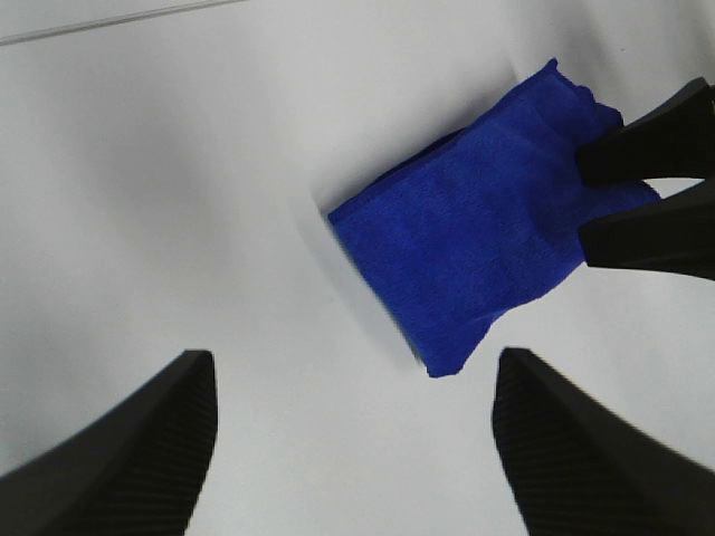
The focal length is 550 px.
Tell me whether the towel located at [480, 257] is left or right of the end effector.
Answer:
Right
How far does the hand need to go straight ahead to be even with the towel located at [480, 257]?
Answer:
17.6 cm
